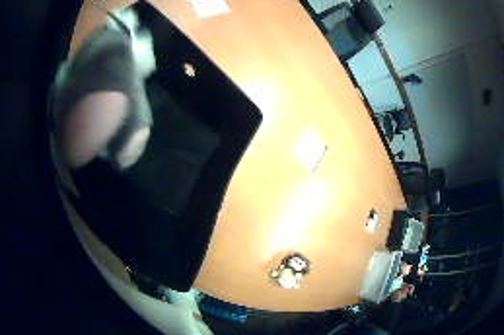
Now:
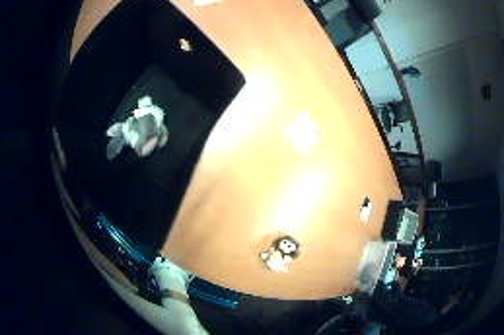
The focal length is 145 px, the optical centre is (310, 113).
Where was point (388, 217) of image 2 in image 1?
[393, 227]
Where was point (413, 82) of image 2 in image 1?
[414, 90]
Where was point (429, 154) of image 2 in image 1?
[431, 161]
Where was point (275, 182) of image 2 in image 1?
[283, 201]
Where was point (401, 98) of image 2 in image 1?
[403, 106]
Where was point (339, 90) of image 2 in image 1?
[343, 103]
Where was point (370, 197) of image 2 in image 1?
[376, 209]
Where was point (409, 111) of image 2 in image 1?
[411, 119]
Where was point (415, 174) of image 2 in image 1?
[418, 182]
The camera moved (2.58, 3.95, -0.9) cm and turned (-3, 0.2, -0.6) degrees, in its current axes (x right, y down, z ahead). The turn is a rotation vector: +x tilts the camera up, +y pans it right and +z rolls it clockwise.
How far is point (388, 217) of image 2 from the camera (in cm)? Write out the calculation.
Match in image 1: (393, 227)
Lens distortion: too large to triangulate
Estimated depth ~ 110.8 cm
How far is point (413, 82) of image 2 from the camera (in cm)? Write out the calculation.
Match in image 1: (414, 90)
Lens distortion: too large to triangulate
Estimated depth ~ 232.9 cm
